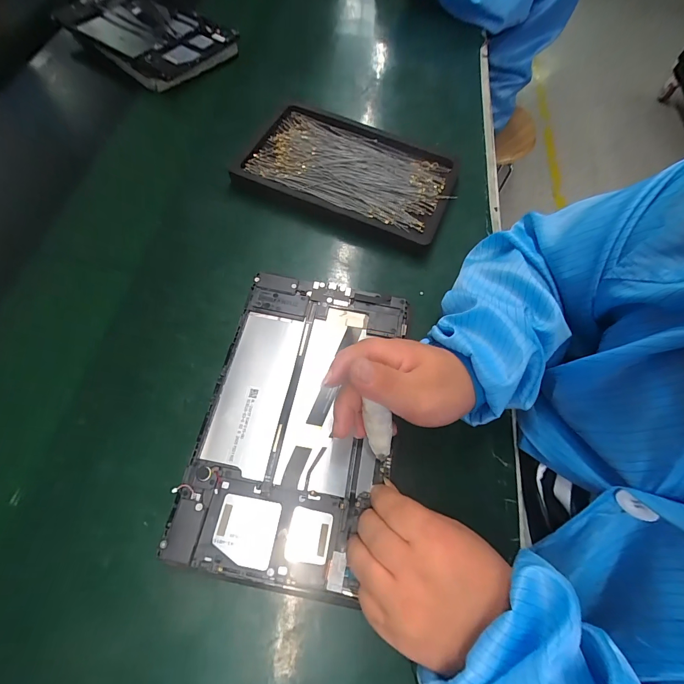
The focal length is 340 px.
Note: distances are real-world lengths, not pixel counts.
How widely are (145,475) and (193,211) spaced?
283 mm

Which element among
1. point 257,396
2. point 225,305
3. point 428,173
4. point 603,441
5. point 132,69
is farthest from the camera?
point 132,69

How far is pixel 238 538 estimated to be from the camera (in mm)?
240

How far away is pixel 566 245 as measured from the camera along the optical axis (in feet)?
0.828

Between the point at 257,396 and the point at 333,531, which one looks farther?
the point at 257,396

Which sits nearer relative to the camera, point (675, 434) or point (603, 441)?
point (675, 434)

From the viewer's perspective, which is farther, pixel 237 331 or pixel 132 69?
pixel 132 69

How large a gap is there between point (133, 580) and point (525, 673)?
251 millimetres

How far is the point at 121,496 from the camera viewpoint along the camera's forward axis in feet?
0.871

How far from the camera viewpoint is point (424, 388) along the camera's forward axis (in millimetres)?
211

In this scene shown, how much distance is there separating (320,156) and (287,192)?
0.064 m

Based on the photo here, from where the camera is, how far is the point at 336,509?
251 millimetres

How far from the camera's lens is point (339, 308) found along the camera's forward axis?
320 mm

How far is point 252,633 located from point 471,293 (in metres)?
0.293

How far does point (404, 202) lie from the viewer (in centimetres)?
39.3

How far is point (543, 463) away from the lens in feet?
0.887

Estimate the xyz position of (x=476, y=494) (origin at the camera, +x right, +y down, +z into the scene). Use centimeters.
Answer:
(11.5, 13.0, 29.2)

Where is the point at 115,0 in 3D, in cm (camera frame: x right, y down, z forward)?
(-35.9, -54.2, 54.2)

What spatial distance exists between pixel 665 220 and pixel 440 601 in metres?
0.254

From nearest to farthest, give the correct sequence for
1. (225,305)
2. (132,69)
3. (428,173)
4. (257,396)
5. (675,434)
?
(675,434), (257,396), (225,305), (428,173), (132,69)

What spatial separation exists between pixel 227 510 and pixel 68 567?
0.399ft

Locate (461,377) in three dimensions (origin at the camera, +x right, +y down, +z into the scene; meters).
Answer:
(0.079, 0.024, 0.227)

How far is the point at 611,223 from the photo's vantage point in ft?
0.756
